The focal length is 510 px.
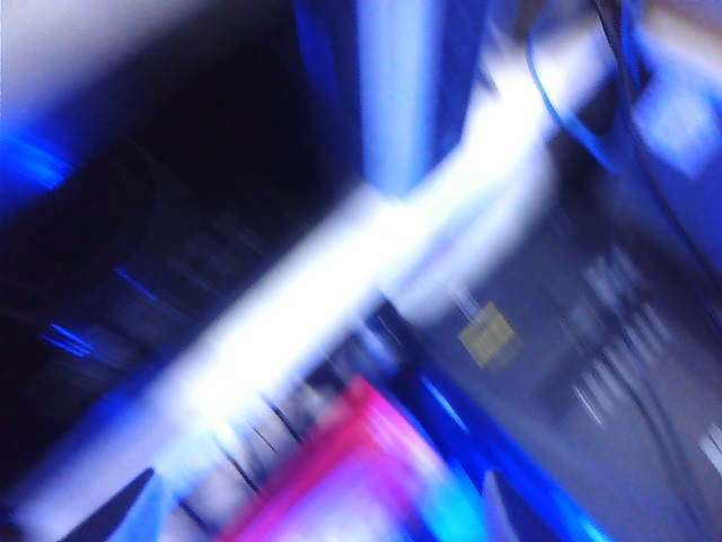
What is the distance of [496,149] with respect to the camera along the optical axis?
47.9 cm

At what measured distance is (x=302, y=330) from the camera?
0.401 m

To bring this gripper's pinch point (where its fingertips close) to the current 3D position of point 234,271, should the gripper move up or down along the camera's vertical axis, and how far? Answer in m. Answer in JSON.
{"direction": "up", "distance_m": 0.038}

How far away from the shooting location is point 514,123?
0.490 metres

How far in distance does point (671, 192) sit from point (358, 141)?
1.508 feet

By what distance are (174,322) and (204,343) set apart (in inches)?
1.01

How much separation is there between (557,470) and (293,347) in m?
0.368

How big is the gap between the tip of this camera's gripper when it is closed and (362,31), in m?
0.241

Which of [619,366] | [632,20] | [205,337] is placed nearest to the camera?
[205,337]

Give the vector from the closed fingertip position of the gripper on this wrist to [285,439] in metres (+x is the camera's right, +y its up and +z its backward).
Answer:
(-0.114, -0.207, -0.656)

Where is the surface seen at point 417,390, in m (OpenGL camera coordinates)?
(0.070, -0.173, -0.750)

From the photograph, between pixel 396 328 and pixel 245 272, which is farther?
pixel 396 328

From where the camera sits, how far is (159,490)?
93mm

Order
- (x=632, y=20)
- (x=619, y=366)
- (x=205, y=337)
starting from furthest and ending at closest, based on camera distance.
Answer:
1. (x=619, y=366)
2. (x=632, y=20)
3. (x=205, y=337)

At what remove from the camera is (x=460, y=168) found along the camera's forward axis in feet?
1.535

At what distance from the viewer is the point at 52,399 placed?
1.098 feet

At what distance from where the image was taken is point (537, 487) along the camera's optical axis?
63.1 centimetres

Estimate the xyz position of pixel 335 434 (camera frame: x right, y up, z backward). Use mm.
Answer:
(-41, -188, -596)

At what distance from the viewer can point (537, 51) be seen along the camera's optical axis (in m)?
0.497

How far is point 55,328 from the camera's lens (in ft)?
1.165

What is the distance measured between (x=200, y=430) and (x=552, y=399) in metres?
0.420

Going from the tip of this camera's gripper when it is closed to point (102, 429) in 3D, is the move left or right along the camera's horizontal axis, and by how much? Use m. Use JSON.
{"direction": "left", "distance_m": 0.163}

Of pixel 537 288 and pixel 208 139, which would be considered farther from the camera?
pixel 537 288

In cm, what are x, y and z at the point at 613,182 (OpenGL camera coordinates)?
(32.0, 11.9, -67.9)

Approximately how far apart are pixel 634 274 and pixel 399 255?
0.412 metres

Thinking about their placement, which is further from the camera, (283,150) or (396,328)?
(396,328)

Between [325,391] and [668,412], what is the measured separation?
0.452m
